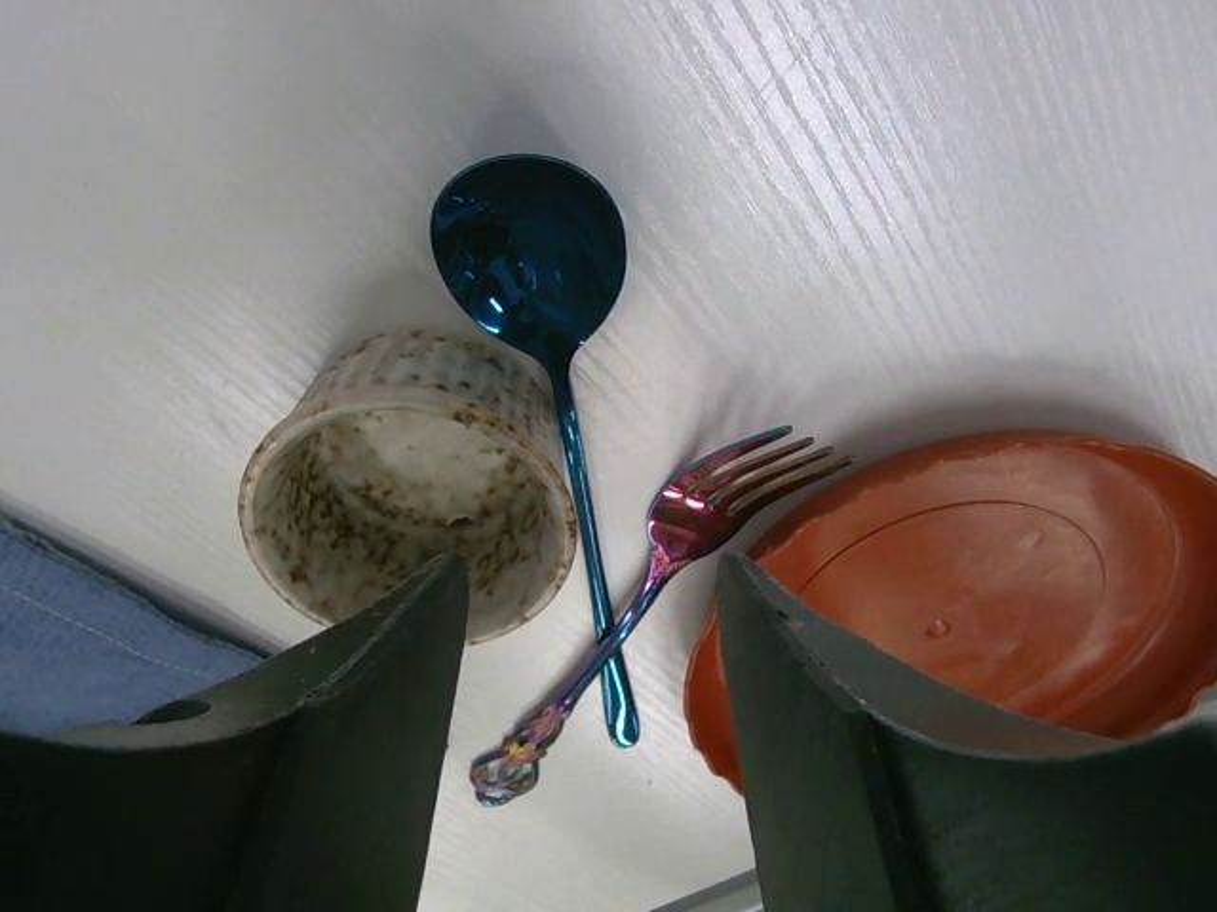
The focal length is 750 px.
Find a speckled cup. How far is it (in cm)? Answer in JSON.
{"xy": [415, 455], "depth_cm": 18.8}
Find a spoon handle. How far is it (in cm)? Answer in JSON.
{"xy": [615, 683], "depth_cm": 24.9}
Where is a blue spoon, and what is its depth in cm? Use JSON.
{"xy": [525, 228], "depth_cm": 14.5}
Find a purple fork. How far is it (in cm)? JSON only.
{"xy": [704, 504], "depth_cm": 20.6}
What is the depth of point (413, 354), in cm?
16.0
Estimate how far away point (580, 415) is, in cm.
19.1
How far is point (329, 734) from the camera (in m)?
0.072
